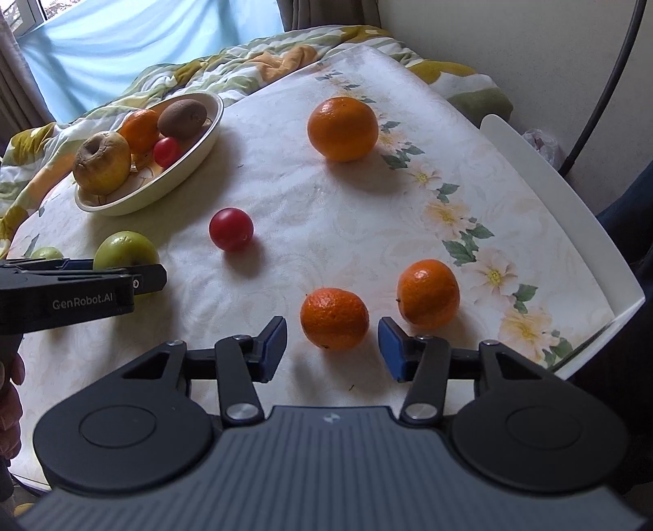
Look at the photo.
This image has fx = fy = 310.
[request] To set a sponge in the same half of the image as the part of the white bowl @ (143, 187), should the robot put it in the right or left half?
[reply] left
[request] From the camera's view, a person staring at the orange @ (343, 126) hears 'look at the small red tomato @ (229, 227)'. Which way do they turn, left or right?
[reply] left
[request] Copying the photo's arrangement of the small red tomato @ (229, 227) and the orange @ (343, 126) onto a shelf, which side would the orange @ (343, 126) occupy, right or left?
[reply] right
